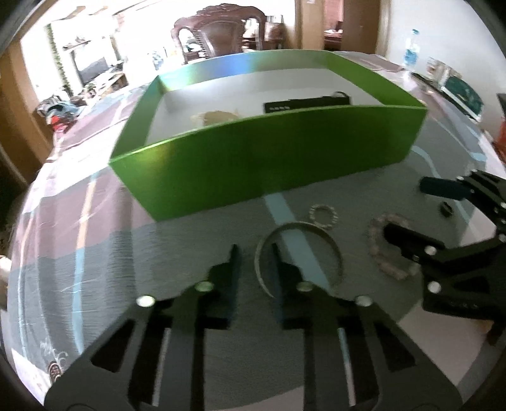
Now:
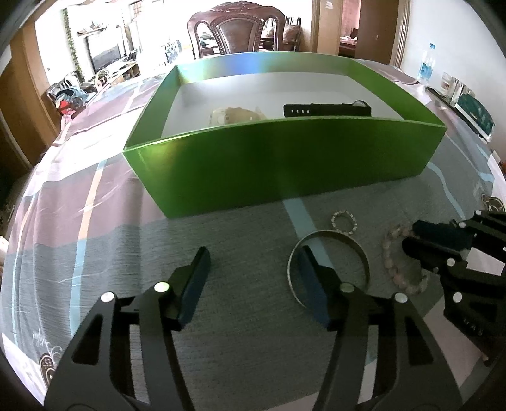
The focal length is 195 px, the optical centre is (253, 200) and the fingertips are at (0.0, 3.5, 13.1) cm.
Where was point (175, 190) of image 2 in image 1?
[161, 194]
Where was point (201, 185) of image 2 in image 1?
[184, 187]
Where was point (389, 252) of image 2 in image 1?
[374, 239]
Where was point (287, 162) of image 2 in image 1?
[267, 158]
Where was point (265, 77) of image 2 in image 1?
[247, 77]
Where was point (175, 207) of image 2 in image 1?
[163, 210]
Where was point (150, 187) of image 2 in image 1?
[138, 194]
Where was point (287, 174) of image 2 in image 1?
[265, 169]
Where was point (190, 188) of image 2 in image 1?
[174, 190]
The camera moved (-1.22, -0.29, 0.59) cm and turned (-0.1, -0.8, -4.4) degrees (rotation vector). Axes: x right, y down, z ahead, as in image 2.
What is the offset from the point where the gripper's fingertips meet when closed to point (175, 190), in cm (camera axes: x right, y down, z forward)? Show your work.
Same point in image 1: (161, 194)
Lens distortion: too large to triangulate
Depth by eye ≈ 12.2 cm
Right of the camera ≈ -5.1 cm
Down from the camera ≈ -0.7 cm
Offset = (right, down, depth) - fingertips = (-5.1, -0.7, 12.2) - (0.0, 3.5, 13.1) = (-5.1, -4.2, -0.9) cm
Between the fingers? no
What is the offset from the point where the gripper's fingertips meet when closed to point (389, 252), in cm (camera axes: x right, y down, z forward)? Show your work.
Same point in image 1: (374, 239)
Lens distortion: too large to triangulate
Depth by eye ≈ 12.1 cm
Right of the camera ≈ 10.6 cm
Down from the camera ≈ 4.0 cm
Offset = (right, down, depth) - fingertips = (10.6, 4.0, 12.1) - (0.0, 3.5, 13.1) = (10.6, 0.5, -1.0) cm
Between the fingers? no
